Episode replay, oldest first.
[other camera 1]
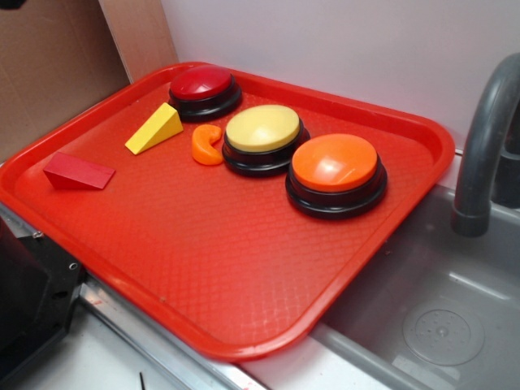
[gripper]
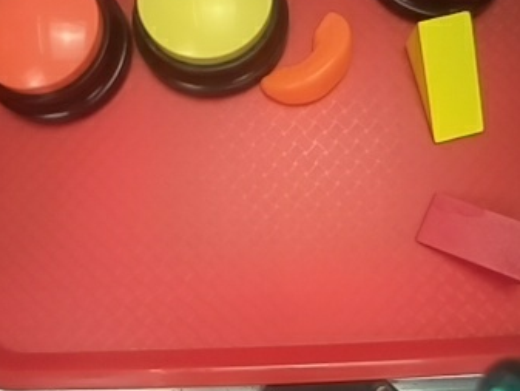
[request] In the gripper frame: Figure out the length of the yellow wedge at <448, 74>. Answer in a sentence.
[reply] The span of the yellow wedge at <448, 74> along its longest direction is 71 mm.
